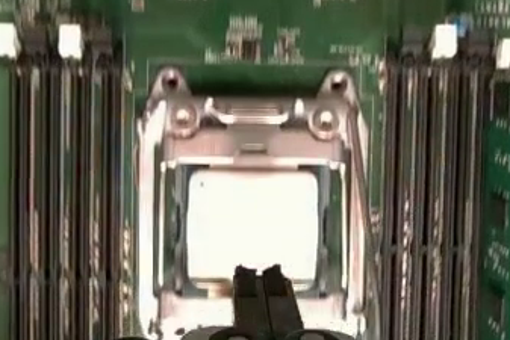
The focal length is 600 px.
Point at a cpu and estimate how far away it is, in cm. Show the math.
Position in the image: (251, 225)
Edge pixels: (185, 228), (318, 230)
Apparent size = √((318 − 185)² + (230 − 228)²) = 133 px
Physical size ≈ 4.4 cm
Depth = focal length × physical size ÷ apparent size = 600 × 4.4 ÷ 133 = 19.8 cm
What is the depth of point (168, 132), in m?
0.198
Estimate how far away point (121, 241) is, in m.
0.204
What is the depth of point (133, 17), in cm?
20.3
